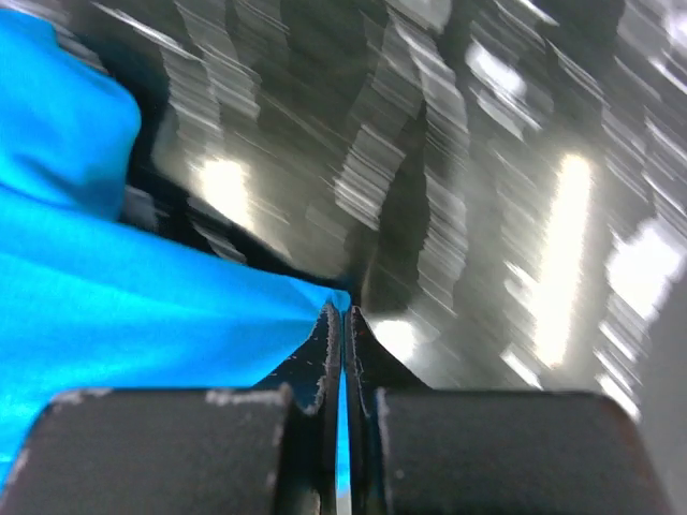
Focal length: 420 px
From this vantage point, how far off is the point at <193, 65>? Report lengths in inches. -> 5.0 in
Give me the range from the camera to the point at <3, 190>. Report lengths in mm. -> 126 mm
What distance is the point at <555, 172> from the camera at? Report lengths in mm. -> 133 mm
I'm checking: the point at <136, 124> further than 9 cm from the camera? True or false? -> True
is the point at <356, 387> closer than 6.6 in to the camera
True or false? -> True
